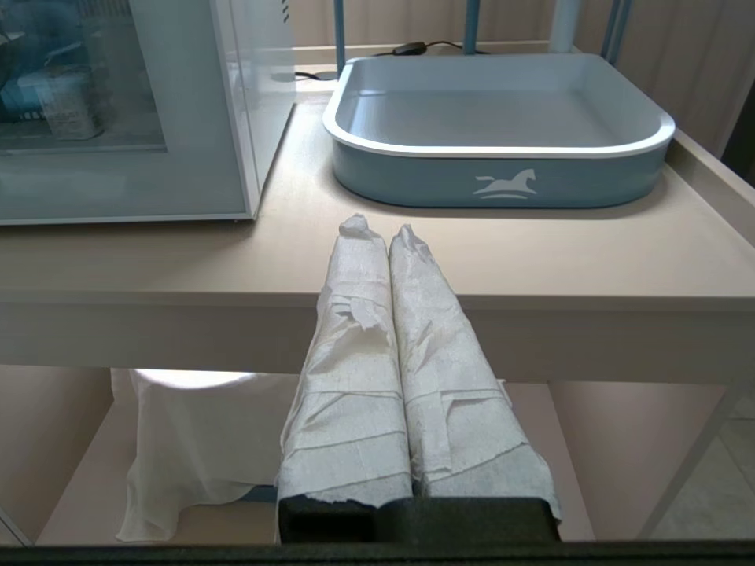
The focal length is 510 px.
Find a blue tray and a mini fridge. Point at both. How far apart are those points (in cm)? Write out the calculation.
Blue tray: pixel (498, 168), depth ~ 46.5 cm
Mini fridge: pixel (246, 86), depth ~ 44.2 cm
Offset in the image plane ~ 23.4 cm
Depth offset = 46.5 - 44.2 = 2.3 cm
Straight-line distance = sqrt(offset in the image plane**2 + depth offset**2) = sqrt(23.4**2 + 2.3**2) = 23.5 cm
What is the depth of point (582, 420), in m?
0.790
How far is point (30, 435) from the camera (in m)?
0.747
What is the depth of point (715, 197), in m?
0.472
